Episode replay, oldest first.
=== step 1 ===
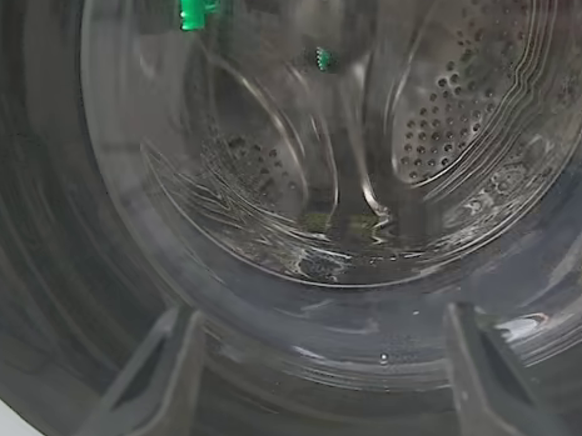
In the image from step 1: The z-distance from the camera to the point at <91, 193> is 31.5 cm.
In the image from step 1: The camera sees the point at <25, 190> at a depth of 29.5 cm.
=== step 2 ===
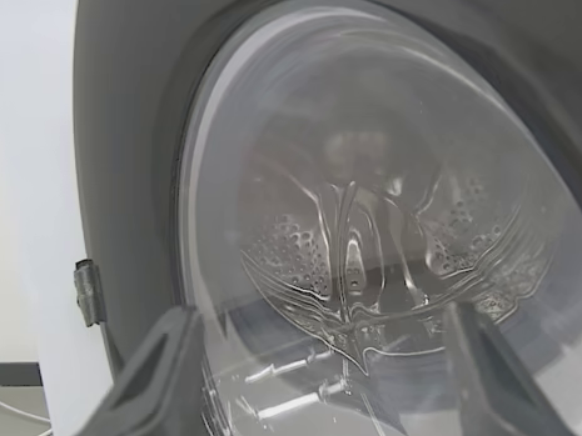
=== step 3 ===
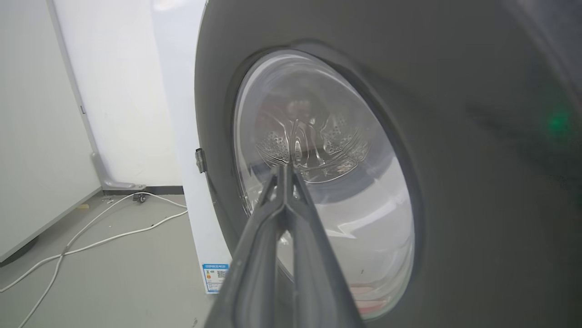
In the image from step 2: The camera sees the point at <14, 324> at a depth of 114.6 cm.
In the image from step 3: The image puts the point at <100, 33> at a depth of 87.1 cm.
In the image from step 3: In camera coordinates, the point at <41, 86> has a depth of 80.0 cm.
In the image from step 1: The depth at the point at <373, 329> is 37.7 cm.
